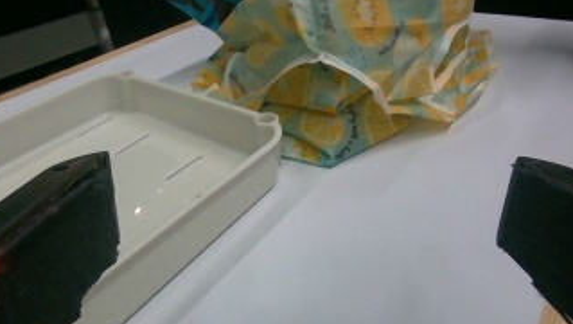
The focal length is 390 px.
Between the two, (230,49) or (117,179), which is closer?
(117,179)

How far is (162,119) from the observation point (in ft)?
1.112

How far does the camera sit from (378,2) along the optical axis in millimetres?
264

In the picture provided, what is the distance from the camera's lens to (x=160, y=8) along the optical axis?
1820mm

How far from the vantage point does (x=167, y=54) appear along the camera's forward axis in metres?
0.496

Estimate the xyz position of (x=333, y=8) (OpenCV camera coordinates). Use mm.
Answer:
(30, -100, 253)

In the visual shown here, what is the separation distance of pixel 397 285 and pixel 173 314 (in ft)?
0.376

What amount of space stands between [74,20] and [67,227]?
1894 millimetres

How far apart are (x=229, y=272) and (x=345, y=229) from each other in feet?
0.239

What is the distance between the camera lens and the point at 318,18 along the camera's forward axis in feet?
0.830

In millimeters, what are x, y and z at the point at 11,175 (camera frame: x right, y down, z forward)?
(-214, 11, 293)

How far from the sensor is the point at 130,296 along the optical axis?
188 mm

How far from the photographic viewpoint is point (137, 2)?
68.86 inches

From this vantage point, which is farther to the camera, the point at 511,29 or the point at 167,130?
the point at 511,29

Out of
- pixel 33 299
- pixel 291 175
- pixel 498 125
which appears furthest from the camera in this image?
pixel 498 125

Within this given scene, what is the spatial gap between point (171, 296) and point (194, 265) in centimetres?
2.2

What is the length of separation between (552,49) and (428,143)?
0.248 metres

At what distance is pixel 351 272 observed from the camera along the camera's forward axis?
21.0 centimetres

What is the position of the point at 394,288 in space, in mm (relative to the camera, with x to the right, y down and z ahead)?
(54, 64, 201)

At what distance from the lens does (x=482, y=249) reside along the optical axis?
0.218 m

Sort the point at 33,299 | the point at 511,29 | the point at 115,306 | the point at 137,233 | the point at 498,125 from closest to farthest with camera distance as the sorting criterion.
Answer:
1. the point at 33,299
2. the point at 115,306
3. the point at 137,233
4. the point at 498,125
5. the point at 511,29

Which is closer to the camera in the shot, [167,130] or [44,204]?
[44,204]

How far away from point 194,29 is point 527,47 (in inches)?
17.04
